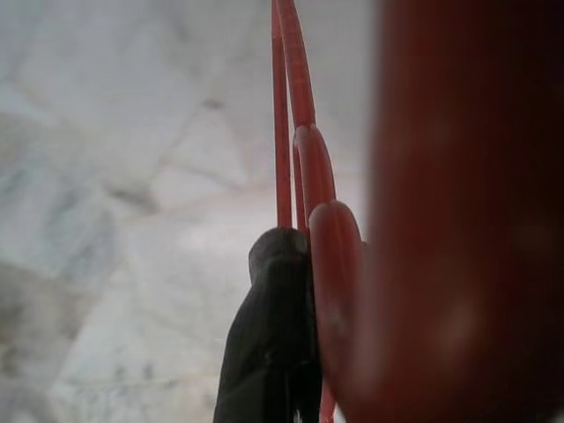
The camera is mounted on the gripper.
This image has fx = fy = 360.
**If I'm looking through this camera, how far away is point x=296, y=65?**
124 mm

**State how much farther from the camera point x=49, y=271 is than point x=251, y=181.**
164 mm

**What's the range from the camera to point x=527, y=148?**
104 mm

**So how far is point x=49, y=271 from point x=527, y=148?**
946 mm

